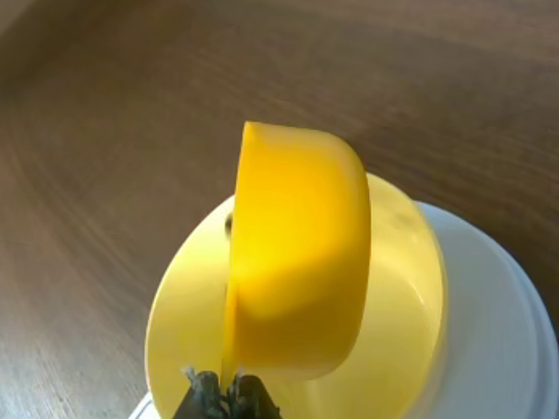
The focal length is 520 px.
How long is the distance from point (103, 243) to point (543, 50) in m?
0.32

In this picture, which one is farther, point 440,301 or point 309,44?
point 309,44

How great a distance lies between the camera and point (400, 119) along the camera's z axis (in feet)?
1.06

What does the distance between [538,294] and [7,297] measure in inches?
15.10

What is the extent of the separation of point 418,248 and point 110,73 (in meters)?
0.45

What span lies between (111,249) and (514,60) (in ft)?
0.97

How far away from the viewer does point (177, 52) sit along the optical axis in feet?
1.63

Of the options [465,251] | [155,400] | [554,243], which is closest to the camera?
[155,400]

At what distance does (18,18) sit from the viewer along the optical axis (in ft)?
2.60

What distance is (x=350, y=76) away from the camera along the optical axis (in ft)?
1.20

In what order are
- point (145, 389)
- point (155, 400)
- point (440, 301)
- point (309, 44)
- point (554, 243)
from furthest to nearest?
point (309, 44) → point (145, 389) → point (554, 243) → point (155, 400) → point (440, 301)

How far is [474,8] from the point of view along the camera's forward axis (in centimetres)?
34.6

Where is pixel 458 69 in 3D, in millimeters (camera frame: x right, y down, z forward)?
(108, -85, 325)

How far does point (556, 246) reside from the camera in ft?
0.80

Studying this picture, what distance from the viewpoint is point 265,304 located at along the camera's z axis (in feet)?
0.35

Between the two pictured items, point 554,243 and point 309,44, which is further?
point 309,44

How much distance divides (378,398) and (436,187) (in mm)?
131

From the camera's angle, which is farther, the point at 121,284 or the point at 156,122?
the point at 156,122

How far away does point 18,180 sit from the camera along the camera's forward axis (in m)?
0.51

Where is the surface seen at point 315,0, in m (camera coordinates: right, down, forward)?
(0.029, -0.173, 0.435)

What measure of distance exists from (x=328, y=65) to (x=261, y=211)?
0.30 metres

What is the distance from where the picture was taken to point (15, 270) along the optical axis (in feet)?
1.41

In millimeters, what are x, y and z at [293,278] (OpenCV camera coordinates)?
(3, 14, 107)
